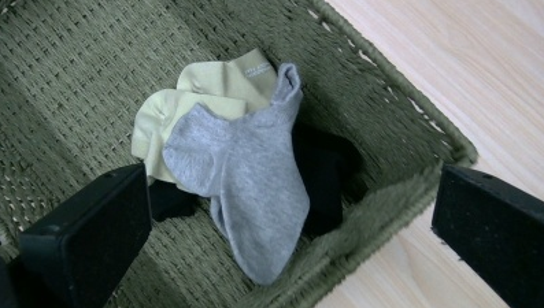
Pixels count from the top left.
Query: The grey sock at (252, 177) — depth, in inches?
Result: Approximately 8 in.
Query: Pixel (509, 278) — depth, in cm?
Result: About 7 cm.
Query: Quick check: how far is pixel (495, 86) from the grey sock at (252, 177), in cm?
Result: My estimate is 23 cm.
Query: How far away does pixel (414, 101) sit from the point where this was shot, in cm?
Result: 16 cm.
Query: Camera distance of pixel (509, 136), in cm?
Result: It's 27 cm away.
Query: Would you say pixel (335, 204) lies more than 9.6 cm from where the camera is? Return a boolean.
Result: True
